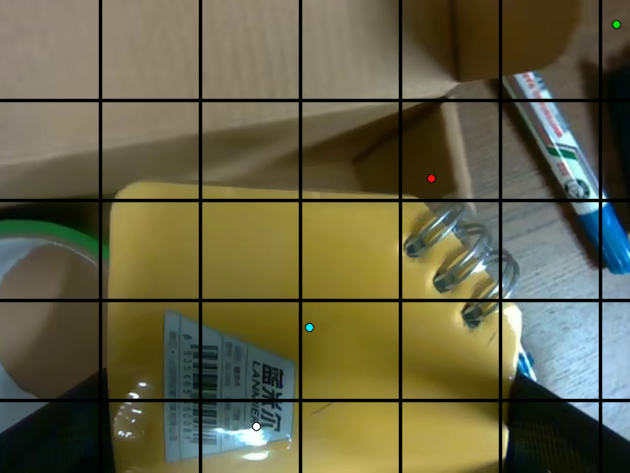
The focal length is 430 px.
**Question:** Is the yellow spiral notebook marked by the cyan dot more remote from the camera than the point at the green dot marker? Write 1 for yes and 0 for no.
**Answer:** 0

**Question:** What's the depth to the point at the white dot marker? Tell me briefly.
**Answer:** Roughly 8.2 cm.

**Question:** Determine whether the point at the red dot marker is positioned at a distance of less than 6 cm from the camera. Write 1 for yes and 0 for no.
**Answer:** 0

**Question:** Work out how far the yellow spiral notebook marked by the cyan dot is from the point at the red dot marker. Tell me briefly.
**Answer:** Close to 6.9 cm.

